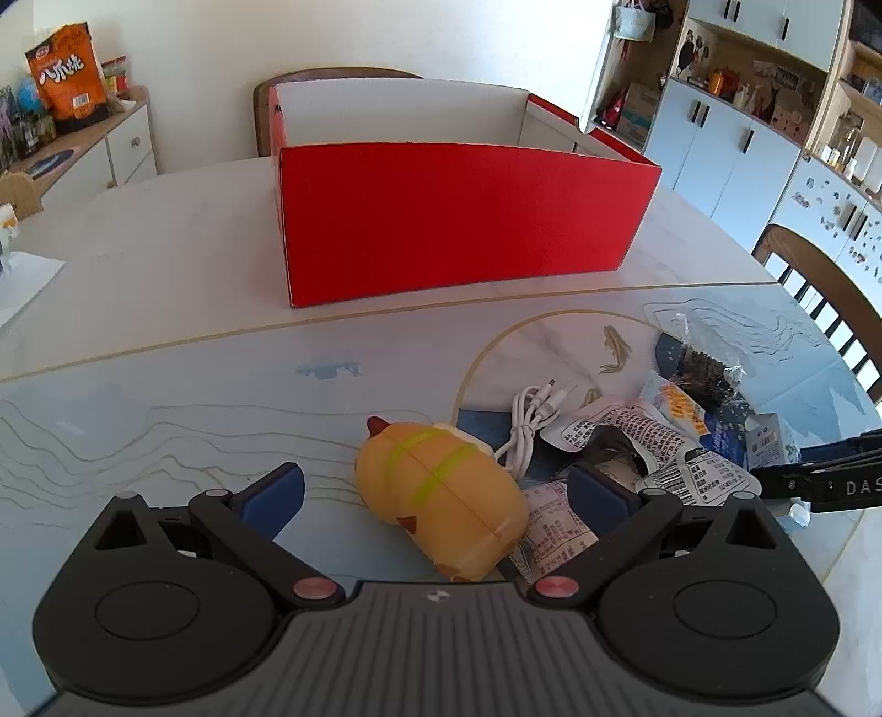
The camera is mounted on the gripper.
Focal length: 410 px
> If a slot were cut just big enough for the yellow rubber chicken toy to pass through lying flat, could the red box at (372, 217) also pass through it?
no
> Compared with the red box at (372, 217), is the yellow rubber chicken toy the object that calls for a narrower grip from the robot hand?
yes
